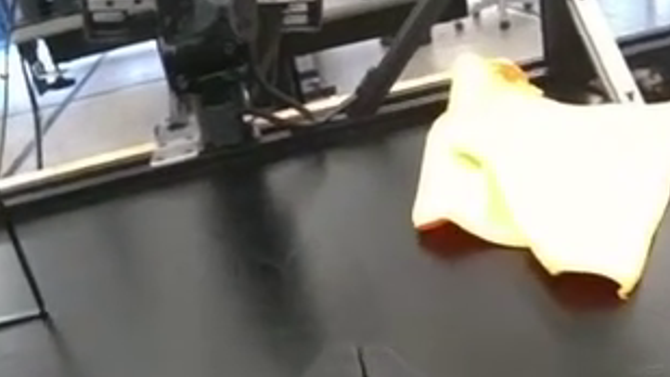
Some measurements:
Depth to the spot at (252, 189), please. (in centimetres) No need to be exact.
About 65 cm from the camera.
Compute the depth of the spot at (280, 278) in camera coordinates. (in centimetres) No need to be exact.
Close to 48 cm.
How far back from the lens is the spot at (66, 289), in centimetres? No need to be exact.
Close to 53 cm.
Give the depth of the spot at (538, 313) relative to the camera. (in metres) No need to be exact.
Maybe 0.39 m.
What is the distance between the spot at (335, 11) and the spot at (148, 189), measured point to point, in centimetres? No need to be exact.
They're about 56 cm apart.
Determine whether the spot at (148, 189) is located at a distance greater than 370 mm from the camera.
yes
